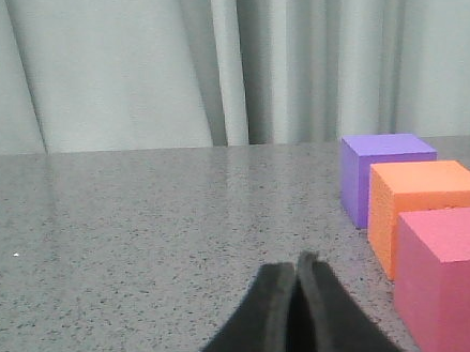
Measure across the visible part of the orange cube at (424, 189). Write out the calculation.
True size: about 7.8 cm
Edge pixels: (368, 232), (460, 163)
Size in pixels = sqrt((460 - 368)^2 + (232 - 163)^2) = 115 px
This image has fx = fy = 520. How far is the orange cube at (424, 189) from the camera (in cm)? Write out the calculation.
Distance = focal length * true size / size in pixels = 520 * 7.8 / 115 = 35.3 cm
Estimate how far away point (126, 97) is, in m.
0.626
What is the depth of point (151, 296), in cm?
31.8
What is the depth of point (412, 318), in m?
0.271
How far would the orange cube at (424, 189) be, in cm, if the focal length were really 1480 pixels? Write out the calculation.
Distance = focal length * true size / size in pixels = 1480 * 7.8 / 115 = 100.4 cm
